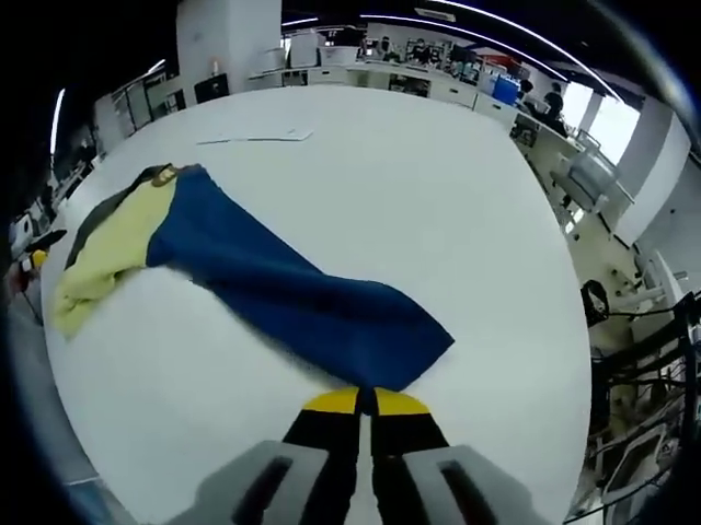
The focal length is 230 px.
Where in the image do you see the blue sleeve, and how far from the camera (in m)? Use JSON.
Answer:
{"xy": [296, 293], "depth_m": 0.158}

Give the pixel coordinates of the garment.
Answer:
(115, 246)

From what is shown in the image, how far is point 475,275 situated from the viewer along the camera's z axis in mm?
194

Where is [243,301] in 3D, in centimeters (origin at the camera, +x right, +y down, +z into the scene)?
(-9.1, 1.6, 16.2)

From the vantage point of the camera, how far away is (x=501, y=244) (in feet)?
0.719

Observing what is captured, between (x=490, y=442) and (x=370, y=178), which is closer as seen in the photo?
(x=490, y=442)

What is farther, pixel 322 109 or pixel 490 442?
pixel 322 109

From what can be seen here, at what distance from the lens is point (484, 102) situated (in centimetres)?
131.4

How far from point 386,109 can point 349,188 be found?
1.194ft

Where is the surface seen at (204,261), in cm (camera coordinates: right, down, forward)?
(-14.1, -1.7, 17.3)

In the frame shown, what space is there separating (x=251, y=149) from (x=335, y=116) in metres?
0.200

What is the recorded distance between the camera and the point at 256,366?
136 millimetres

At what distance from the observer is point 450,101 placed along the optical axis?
56.08 inches

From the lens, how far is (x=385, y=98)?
50.5 centimetres

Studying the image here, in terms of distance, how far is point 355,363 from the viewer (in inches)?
5.24

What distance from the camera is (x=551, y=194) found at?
6.061 ft

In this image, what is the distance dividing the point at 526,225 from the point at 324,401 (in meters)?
0.308

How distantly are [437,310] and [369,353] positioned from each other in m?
0.068
